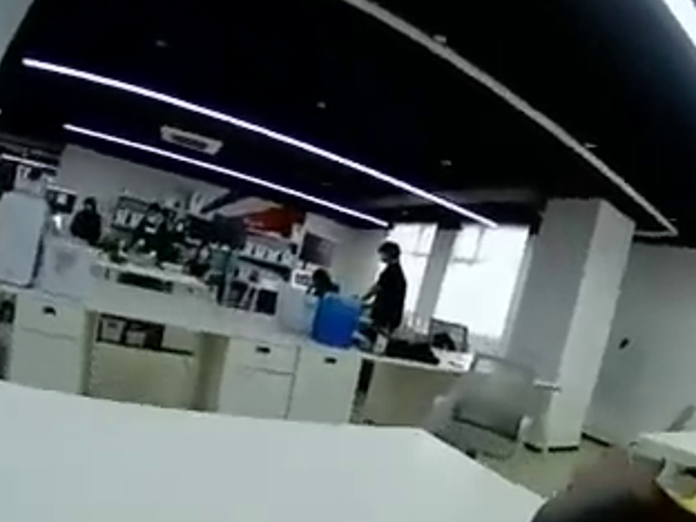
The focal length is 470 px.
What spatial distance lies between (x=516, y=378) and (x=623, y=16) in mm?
2349

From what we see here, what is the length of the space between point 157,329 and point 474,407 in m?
3.300

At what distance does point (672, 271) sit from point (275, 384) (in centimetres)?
447.6

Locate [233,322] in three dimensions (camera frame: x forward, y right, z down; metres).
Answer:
(2.745, -0.696, 0.331)

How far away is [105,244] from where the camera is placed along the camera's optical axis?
15.320ft

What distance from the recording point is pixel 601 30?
7.246ft

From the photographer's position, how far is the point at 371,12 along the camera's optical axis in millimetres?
2564

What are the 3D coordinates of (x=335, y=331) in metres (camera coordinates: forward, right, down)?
(2.746, -0.075, 0.403)

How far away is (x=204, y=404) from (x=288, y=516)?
210.8cm

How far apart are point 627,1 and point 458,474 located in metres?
2.381

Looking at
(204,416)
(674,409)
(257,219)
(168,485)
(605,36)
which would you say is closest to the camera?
(168,485)

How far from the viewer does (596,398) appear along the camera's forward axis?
4.591m

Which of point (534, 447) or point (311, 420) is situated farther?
point (534, 447)

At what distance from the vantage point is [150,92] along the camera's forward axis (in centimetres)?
432.8

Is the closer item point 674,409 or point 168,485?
point 168,485

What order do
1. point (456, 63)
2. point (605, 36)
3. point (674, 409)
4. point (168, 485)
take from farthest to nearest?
point (674, 409), point (456, 63), point (605, 36), point (168, 485)

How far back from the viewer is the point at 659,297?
4387mm

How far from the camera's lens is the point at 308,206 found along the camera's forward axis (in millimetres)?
6785

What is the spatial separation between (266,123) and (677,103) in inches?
152.50

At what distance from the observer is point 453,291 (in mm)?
6218

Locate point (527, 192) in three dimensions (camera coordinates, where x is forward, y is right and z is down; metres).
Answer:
(4.924, 1.936, -0.797)

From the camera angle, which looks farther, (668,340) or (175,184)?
(175,184)

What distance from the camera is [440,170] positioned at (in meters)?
5.273
